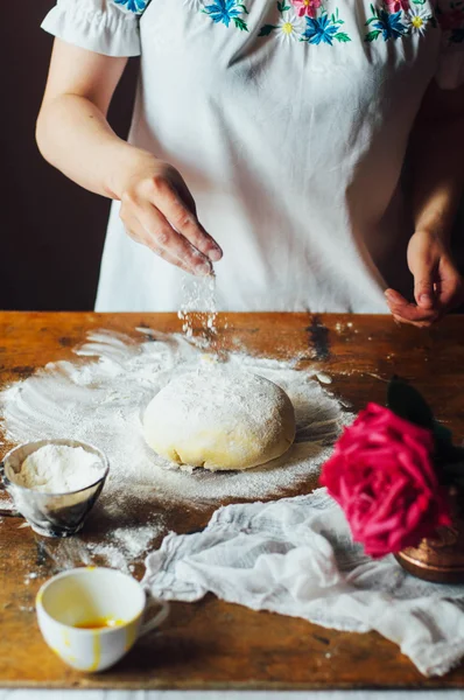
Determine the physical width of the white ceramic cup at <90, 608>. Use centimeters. A gripper closing on the white ceramic cup at <90, 608> needs an opening of about 8.9 cm.
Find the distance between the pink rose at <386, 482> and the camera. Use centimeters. The estimated depth of the pink rose at <386, 482> from the camera is 98.9 cm.
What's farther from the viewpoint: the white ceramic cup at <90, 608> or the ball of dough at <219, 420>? Between the white ceramic cup at <90, 608> and the ball of dough at <219, 420>, the more distant from the lens is the ball of dough.
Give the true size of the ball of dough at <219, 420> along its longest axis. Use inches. The object referred to as the ball of dough at <219, 420> is roughly 6.4 in long.
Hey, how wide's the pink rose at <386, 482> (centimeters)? The real width of the pink rose at <386, 482> is roughly 12.2 cm.
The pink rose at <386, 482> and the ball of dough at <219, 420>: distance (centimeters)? The pink rose at <386, 482> and the ball of dough at <219, 420> are 31.4 cm apart.
